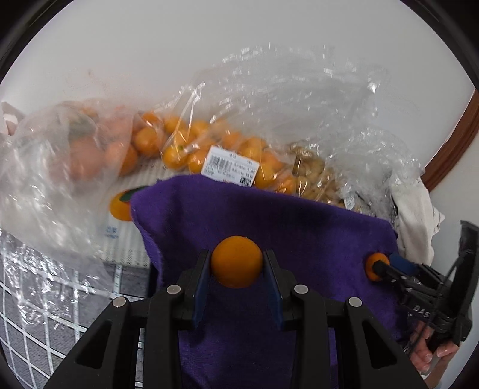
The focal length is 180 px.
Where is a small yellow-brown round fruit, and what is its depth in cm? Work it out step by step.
Position in the image: (236, 259)
Edges: (236, 235), (236, 288)
Span in pixels = 288 - 235 = 53 px
Real span ≈ 3.4 cm
Depth = focal length · real span / span in pixels = 180 · 3.4 / 53 = 11.5 cm
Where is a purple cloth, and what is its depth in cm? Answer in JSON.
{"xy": [236, 349], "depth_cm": 11.8}
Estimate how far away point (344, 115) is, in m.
0.220
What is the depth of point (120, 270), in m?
0.126
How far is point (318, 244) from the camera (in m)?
0.200
